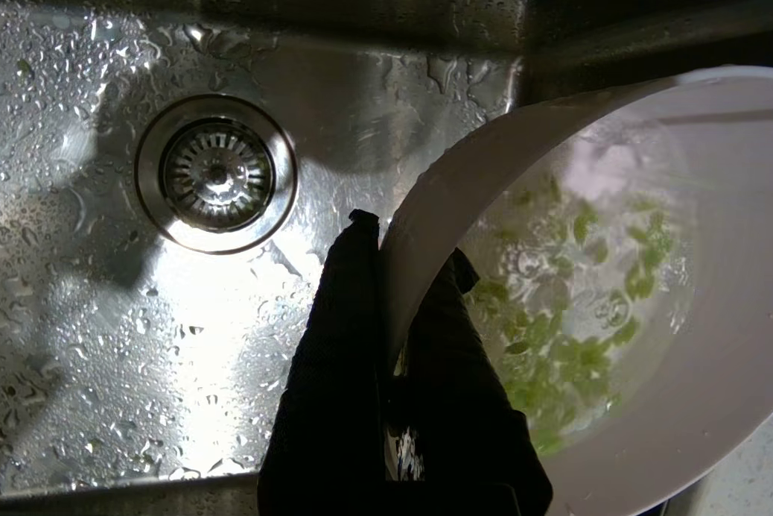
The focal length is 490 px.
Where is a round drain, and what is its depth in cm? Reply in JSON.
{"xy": [214, 170], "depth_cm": 37.8}
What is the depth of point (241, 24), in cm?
35.5
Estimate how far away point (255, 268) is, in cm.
40.7
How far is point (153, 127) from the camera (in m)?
0.358
